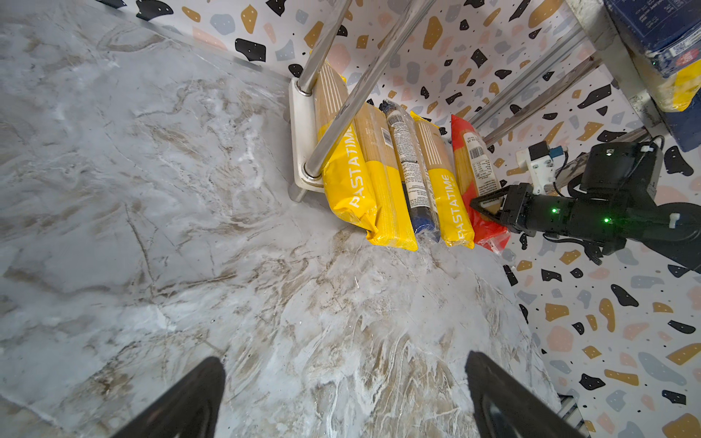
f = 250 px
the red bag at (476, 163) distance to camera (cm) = 50.6
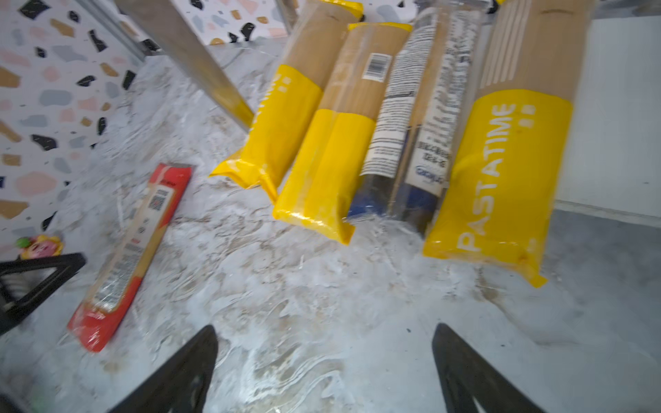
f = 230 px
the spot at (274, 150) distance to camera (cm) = 25.3
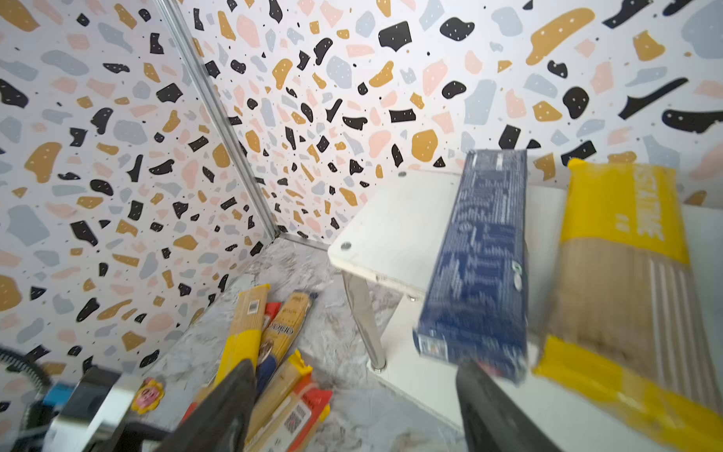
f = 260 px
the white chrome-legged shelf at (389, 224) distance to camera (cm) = 33.2
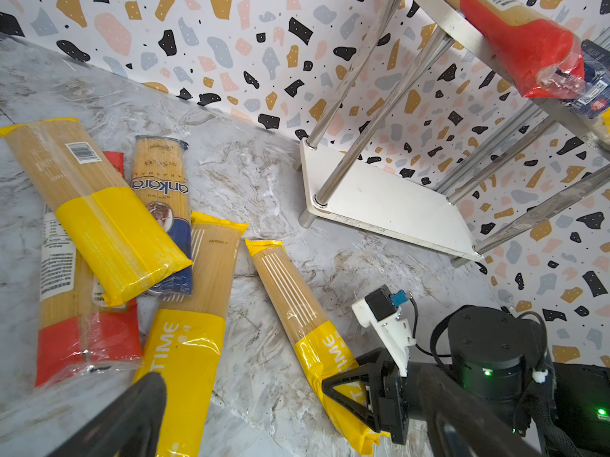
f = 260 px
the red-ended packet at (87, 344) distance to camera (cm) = 23.0
